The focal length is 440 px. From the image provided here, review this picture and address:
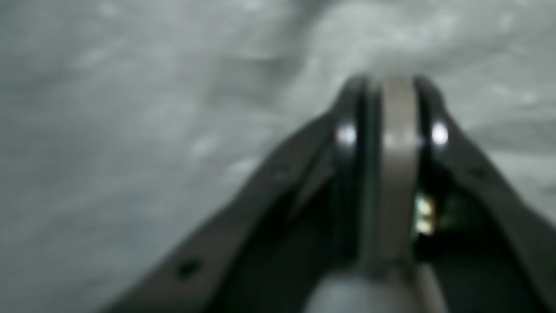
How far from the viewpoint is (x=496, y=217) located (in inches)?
2.66

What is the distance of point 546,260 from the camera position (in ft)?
0.19

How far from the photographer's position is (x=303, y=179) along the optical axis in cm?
8.8

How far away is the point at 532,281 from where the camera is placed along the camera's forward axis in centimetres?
5.6

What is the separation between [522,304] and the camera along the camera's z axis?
0.06m

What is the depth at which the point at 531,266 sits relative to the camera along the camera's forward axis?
5.8cm

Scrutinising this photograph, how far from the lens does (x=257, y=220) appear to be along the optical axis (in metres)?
0.08
